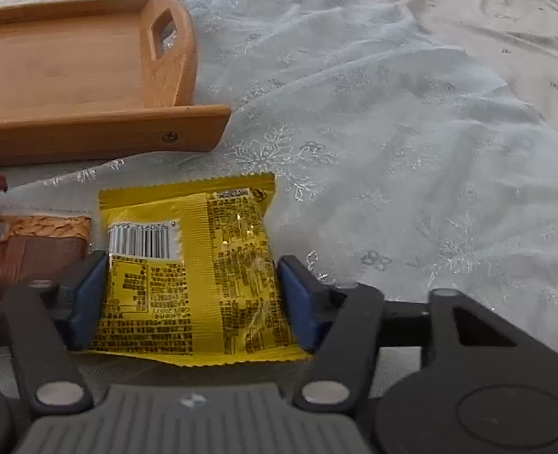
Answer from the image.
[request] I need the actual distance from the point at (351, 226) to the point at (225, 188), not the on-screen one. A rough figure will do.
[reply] 63 mm.
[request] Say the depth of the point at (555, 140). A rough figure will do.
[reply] 295 mm.
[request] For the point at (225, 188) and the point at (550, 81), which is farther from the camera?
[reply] The point at (550, 81).
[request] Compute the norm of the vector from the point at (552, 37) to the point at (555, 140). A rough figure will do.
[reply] 332 mm.
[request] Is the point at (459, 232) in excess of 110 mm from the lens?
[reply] Yes.
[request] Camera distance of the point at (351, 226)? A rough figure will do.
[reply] 196 mm.
